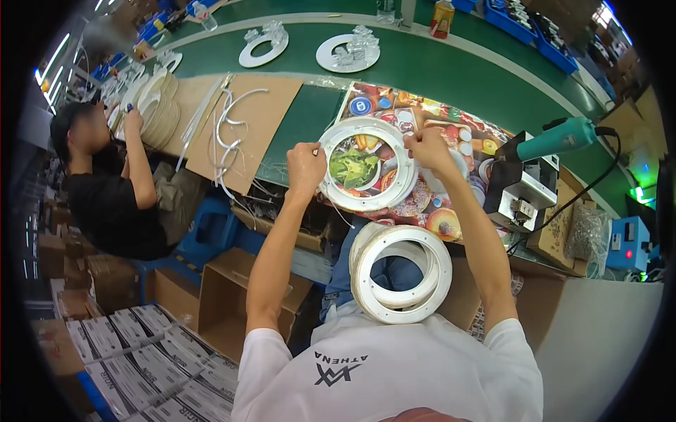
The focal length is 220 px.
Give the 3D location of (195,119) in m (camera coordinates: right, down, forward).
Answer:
(-0.512, -0.306, 0.581)

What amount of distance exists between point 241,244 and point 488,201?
1.147m

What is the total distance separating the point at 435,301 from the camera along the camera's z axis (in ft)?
1.309

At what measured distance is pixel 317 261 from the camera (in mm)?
1122

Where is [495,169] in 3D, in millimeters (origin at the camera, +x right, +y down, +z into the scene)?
(389, -97, 444)

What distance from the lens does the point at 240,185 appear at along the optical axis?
51.3 cm

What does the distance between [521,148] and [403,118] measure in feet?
1.006

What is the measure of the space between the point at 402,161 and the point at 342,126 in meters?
0.156

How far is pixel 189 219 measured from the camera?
2.636 ft

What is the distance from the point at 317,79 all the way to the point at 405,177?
1.229 ft

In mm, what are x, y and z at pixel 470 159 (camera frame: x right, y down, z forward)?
(317, -118, 462)

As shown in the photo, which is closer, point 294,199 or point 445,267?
point 294,199

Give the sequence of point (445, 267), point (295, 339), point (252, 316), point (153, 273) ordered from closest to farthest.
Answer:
point (252, 316) < point (445, 267) < point (295, 339) < point (153, 273)

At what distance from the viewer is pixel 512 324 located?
20.2cm

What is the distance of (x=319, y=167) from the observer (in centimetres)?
38.0

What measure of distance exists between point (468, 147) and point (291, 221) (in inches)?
17.80

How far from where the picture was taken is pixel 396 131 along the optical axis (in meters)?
0.474

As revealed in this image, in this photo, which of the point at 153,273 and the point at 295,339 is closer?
the point at 295,339

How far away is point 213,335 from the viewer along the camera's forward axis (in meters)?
0.782

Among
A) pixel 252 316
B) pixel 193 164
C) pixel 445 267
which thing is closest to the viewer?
pixel 252 316

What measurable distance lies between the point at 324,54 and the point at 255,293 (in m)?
0.661

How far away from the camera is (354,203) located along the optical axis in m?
0.467

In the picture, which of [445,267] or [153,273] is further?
[153,273]
